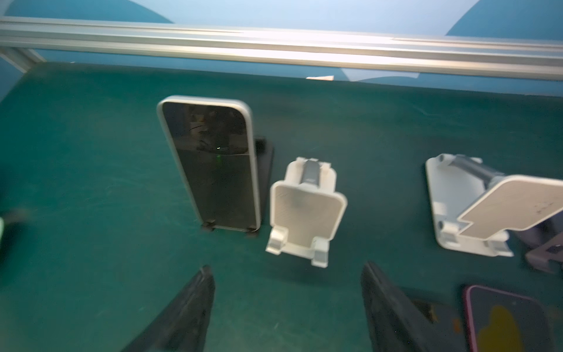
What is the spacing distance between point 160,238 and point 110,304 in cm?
7.6

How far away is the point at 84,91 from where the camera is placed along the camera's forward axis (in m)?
0.359

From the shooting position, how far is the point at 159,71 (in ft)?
1.222

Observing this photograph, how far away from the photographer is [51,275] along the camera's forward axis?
0.776 feet

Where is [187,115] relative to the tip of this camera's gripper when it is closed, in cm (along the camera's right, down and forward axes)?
(-7.0, -8.4, 5.4)

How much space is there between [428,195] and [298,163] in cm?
17.4

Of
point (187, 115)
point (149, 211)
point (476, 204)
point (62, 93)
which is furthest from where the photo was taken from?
point (62, 93)

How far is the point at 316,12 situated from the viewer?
0.872ft

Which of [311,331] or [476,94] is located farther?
[476,94]

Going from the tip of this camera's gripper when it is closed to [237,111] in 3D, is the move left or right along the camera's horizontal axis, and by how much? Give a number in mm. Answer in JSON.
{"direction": "left", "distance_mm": 31}

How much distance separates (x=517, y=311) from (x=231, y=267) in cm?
30.4

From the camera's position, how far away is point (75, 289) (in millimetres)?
230

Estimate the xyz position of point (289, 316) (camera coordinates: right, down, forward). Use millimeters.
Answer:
(7, 154, 212)

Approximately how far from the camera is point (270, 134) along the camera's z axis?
0.306m

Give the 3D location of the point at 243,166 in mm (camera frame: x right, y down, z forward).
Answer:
(-33, 2, 170)

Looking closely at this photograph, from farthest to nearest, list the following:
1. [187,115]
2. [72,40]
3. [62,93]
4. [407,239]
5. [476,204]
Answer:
[62,93] > [72,40] > [407,239] > [476,204] > [187,115]

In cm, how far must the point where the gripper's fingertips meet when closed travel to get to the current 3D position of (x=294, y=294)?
15.2

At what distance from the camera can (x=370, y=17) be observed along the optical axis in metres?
0.264

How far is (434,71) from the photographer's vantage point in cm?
25.9

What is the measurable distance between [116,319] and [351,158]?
1.093 ft

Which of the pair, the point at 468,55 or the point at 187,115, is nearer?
the point at 187,115

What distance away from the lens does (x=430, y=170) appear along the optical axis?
0.865ft

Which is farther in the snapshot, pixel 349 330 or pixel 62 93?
pixel 62 93

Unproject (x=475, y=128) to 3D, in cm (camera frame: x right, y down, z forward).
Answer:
(28.7, -4.7, 29.3)

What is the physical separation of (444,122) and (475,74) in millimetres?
68

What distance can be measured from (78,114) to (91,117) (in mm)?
28

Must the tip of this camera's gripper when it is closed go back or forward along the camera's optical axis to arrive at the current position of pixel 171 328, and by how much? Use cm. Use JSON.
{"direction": "back", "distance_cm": 3.3}
